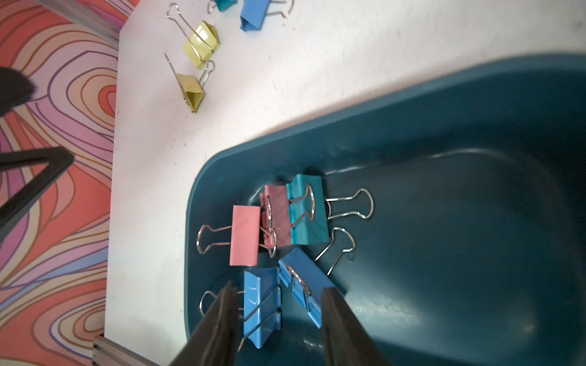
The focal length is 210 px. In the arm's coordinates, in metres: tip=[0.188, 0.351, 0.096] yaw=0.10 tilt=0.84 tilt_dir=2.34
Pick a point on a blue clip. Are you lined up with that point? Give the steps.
Blue clip: pixel (308, 217)
Spot straight below the gripper: (344, 266)
Offset right in the picture ≈ -0.021 m
Offset up in the picture ≈ 0.035 m
Picture right, in the arm's axes = (cos(yaw), sin(yaw)) = (cos(0.10), sin(0.10)) = (0.995, 0.100)
Picture up, in the arm's axes = (-sin(yaw), cos(yaw)) = (-0.100, 0.995)
Move = offset right · picture right + offset up · picture up = -0.021 · (0.995, 0.100) + 0.035 · (-0.100, 0.995) = (-0.024, 0.033) m
Target = tip + move = (0.188, 0.351) + (-0.024, 0.033) = (0.164, 0.384) m
Distance to move = √((-0.024)² + 0.033²) = 0.041 m
Lined up (within 0.02 m)? 0.041 ≥ 0.02, so no
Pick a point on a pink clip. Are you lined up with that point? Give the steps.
Pink clip: pixel (275, 221)
Spot straight below the gripper: (344, 266)
Offset right in the picture ≈ -0.052 m
Offset up in the picture ≈ 0.031 m
Picture right, in the arm's axes = (cos(yaw), sin(yaw)) = (cos(0.10), sin(0.10)) = (0.995, 0.100)
Picture up, in the arm's axes = (-sin(yaw), cos(yaw)) = (-0.100, 0.995)
Move = offset right · picture right + offset up · picture up = -0.052 · (0.995, 0.100) + 0.031 · (-0.100, 0.995) = (-0.055, 0.026) m
Target = tip + move = (0.188, 0.351) + (-0.055, 0.026) = (0.133, 0.377) m
Distance to move = √((-0.055)² + 0.026²) = 0.061 m
Lined up (within 0.02 m)? 0.061 ≥ 0.02, so no
